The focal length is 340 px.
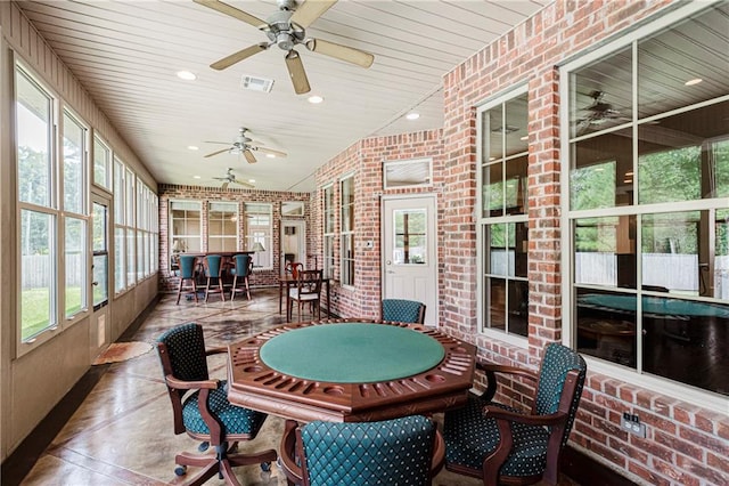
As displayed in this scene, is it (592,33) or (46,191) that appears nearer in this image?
(592,33)

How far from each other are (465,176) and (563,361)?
5.98ft

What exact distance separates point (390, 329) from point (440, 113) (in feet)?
9.52

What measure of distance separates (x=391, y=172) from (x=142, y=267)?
559 cm

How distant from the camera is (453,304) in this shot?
10.5ft

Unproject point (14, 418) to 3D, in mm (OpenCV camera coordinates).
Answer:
(-2295, 1145, 2227)

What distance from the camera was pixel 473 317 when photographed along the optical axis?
9.82 feet

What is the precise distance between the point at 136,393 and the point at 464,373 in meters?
3.16

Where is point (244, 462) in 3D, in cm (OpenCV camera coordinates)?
(-71, 129, 200)

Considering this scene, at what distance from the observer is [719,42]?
1.79 metres

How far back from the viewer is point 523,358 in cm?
249

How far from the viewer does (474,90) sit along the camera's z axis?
9.73 feet

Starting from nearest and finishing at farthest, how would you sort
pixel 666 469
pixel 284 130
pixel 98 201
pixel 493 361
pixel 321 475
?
pixel 321 475 < pixel 666 469 < pixel 493 361 < pixel 98 201 < pixel 284 130

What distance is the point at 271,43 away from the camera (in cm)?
224

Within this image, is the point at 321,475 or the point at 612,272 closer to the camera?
the point at 321,475

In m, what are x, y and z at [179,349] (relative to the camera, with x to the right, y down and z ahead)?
(-1.14, 0.66, 2.10)

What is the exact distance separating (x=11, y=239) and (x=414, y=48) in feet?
10.6

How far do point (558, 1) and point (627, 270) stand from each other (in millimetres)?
1797

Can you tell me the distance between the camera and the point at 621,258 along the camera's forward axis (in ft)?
6.77

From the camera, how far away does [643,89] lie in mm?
1939

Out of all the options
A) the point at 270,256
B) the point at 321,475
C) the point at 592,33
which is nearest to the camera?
the point at 321,475

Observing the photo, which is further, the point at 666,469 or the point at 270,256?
the point at 270,256

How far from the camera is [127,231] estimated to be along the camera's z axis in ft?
18.5
